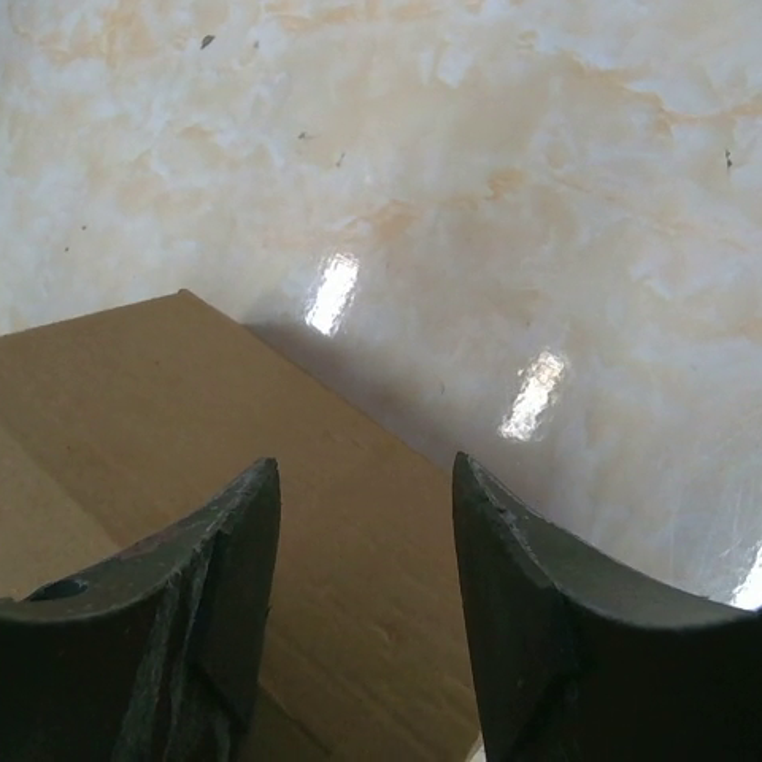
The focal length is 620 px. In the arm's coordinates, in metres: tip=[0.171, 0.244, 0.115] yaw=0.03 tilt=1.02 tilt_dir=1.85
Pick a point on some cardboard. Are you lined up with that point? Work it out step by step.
Cardboard: at (38, 448)
Going straight down, the gripper lands at: (439, 464)
Gap right in the image ~ -0.085 m
Gap up in the image ~ 0.006 m
Image right, in the arm's axes = (cos(yaw), sin(yaw)) = (cos(0.03), sin(0.03)) = (1.000, 0.030)
Image up, in the arm's axes = (-sin(yaw), cos(yaw)) = (-0.030, 1.000)
Move = gap right * image right + gap up * image up = -0.085 * (1.000, 0.030) + 0.006 * (-0.030, 1.000) = (-0.085, 0.003) m
Target = tip + move = (0.171, 0.244) + (-0.085, 0.003) = (0.086, 0.247) m
Distance to move = sqrt((-0.085)**2 + 0.003**2) = 0.085 m
Lined up (within 0.02 m)? 0.085 >= 0.02, so no
